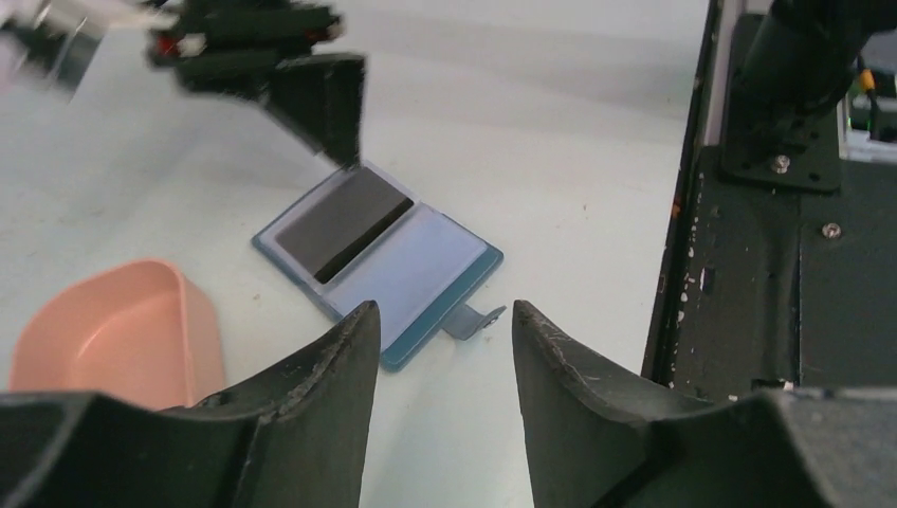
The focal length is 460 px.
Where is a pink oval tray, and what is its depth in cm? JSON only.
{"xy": [116, 328], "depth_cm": 30.7}
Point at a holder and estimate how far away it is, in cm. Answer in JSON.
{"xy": [415, 273], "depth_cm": 30.2}
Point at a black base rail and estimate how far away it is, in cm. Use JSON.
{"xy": [783, 265], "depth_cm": 27.1}
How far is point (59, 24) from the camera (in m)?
0.199
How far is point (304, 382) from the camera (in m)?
0.082
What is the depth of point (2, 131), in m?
0.466
